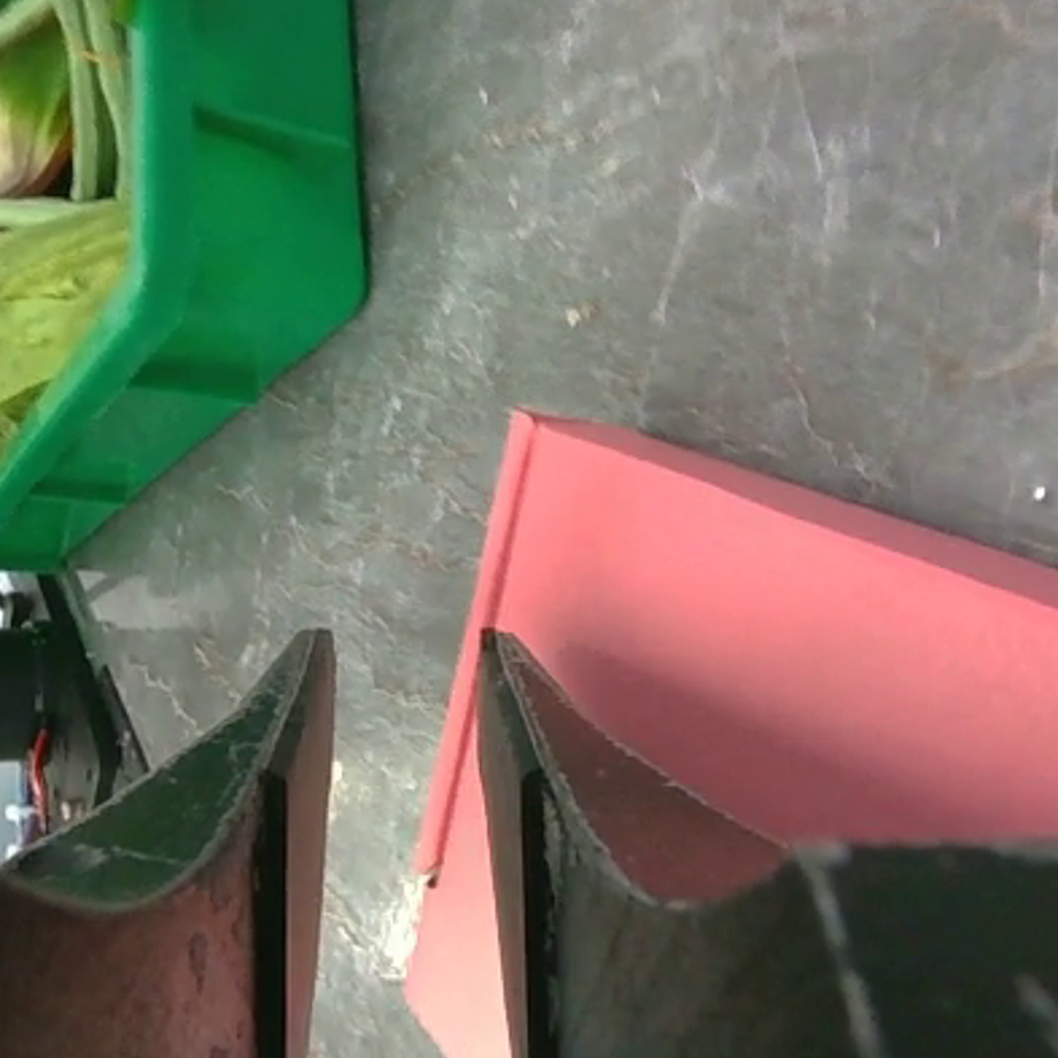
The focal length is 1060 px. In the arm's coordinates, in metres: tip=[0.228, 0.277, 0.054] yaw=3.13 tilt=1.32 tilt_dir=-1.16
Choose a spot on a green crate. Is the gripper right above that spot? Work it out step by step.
Green crate: at (246, 275)
Spot straight below the gripper: (644, 663)
Gap right in the image: about -0.082 m
Gap up in the image: about 0.092 m
Image right, in the arm's axes = (cos(yaw), sin(yaw)) = (cos(3.13), sin(3.13)) = (-1.000, 0.012)
Image up, in the arm's axes = (-sin(yaw), cos(yaw)) = (-0.012, -1.000)
Move = gap right * image right + gap up * image up = -0.082 * (-1.000, 0.012) + 0.092 * (-0.012, -1.000) = (0.081, -0.093) m
New position = tip + move = (0.228, 0.277) + (0.081, -0.093) = (0.309, 0.184) m
Distance to move = sqrt(0.081^2 + (-0.093)^2) = 0.123 m
Lined up (within 0.02 m)? 0.123 >= 0.02, so no
